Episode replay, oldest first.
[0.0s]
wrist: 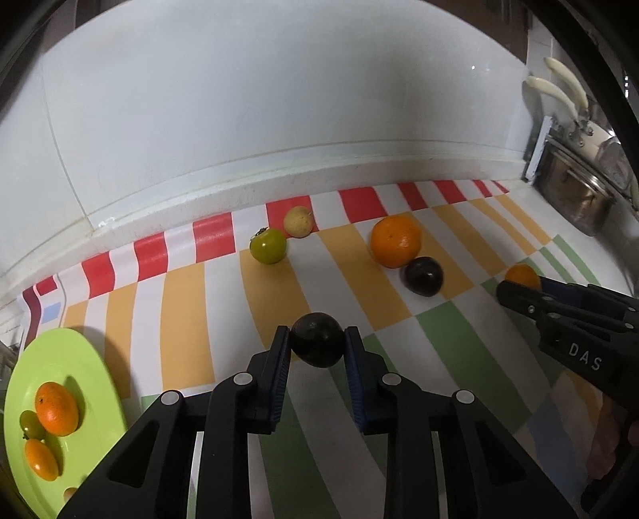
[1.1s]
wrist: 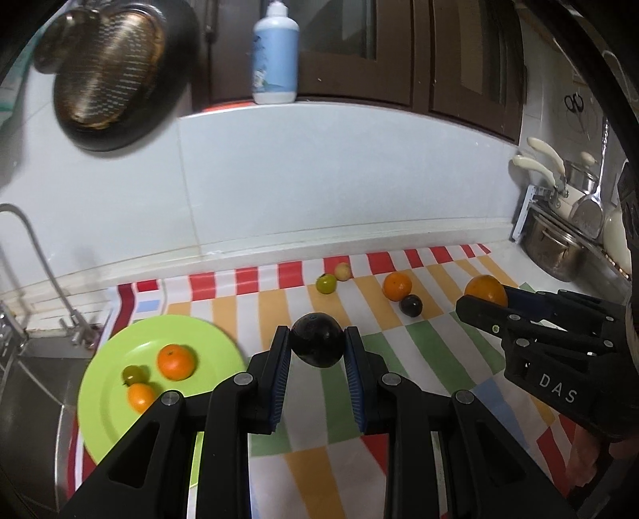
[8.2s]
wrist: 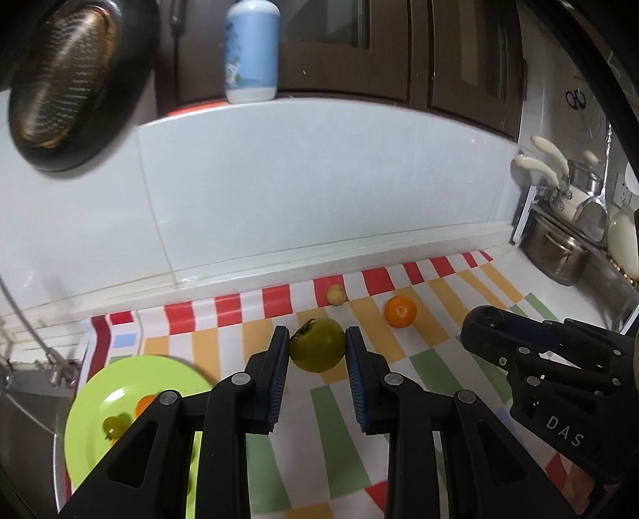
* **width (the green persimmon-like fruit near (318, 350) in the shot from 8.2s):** 3.0 cm
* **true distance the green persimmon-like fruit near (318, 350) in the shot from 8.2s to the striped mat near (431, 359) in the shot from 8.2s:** 20.6 cm
